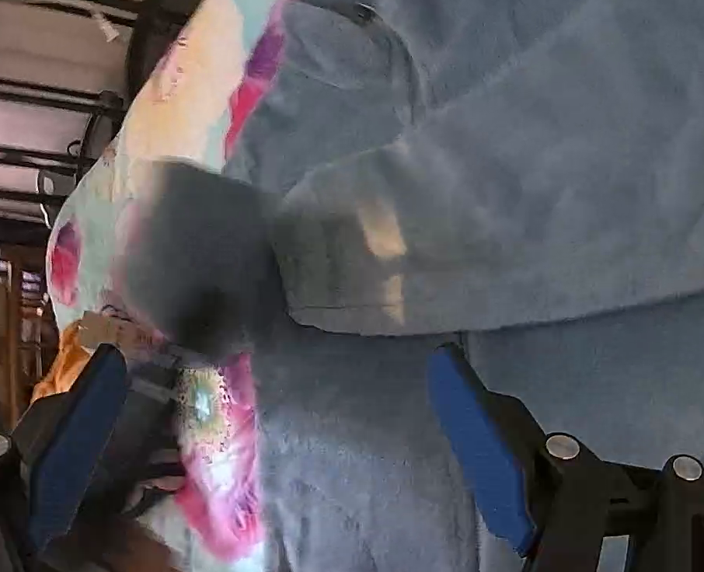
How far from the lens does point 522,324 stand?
199mm

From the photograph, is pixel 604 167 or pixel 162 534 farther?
pixel 162 534

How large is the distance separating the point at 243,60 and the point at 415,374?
0.289 m

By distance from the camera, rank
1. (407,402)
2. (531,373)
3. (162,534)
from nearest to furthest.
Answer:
(531,373) < (407,402) < (162,534)

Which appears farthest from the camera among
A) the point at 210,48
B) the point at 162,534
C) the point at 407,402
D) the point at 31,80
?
the point at 31,80

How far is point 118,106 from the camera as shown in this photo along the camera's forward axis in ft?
2.811

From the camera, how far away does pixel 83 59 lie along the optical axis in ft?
2.905

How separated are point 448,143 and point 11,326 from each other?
2.864ft

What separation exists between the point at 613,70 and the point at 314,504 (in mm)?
287

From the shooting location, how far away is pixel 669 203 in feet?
0.491

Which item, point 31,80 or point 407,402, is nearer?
point 407,402

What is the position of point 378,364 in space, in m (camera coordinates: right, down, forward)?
(0.015, 0.043, 0.260)

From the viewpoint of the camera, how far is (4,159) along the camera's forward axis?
932 millimetres

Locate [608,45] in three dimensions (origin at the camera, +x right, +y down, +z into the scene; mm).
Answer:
(112, -94, 161)

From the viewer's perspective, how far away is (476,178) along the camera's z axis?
0.661 ft

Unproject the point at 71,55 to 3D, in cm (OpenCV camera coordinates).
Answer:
(-63.5, -51.9, 86.4)

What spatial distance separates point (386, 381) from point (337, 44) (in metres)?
0.197

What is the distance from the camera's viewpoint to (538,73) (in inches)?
7.31

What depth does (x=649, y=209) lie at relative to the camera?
0.156 meters

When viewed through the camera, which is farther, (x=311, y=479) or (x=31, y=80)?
(x=31, y=80)

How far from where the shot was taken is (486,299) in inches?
8.34

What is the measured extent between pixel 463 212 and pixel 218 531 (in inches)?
13.67

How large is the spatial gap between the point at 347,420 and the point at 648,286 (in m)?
0.178
